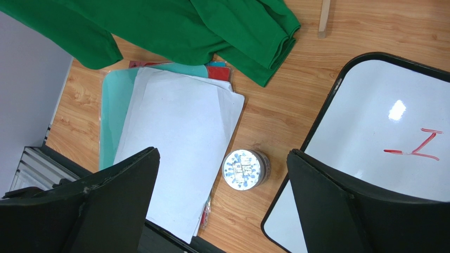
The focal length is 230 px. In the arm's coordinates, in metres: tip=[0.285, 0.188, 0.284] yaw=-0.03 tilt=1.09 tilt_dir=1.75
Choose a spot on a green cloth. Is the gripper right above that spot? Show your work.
Green cloth: at (183, 29)
Where the gripper would land: (281, 159)
Offset right in the image ≈ -0.159 m
Offset up in the image ≈ 0.244 m
Image right, in the arm's axes = (cos(yaw), sin(yaw)) = (cos(-0.03), sin(-0.03)) = (1.000, -0.030)
Image up, in the arm's axes = (-sin(yaw), cos(yaw)) = (0.030, 1.000)
Move = offset right × image right + offset up × image up = -0.159 × (1.000, -0.030) + 0.244 × (0.030, 1.000) = (-0.152, 0.249) m
Goal = tip + move = (0.285, 0.188) + (-0.152, 0.249) = (0.133, 0.437) m
Distance to move = √((-0.152)² + 0.249²) = 0.292 m
Lined up (within 0.02 m)? 0.292 ≥ 0.02, so no
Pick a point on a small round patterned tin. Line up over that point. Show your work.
Small round patterned tin: at (246, 165)
Where the gripper would land: (281, 159)
Offset right in the image ≈ -0.044 m
Offset up in the image ≈ -0.010 m
Image right, in the arm's axes = (cos(yaw), sin(yaw)) = (cos(-0.03), sin(-0.03)) = (1.000, -0.030)
Image up, in the arm's axes = (-sin(yaw), cos(yaw)) = (0.030, 1.000)
Move = offset right × image right + offset up × image up = -0.044 × (1.000, -0.030) + (-0.010) × (0.030, 1.000) = (-0.044, -0.009) m
Goal = tip + move = (0.285, 0.188) + (-0.044, -0.009) = (0.241, 0.179) m
Distance to move = √((-0.044)² + (-0.009)²) = 0.045 m
Lined up already (within 0.02 m)? 0.045 ≥ 0.02, so no
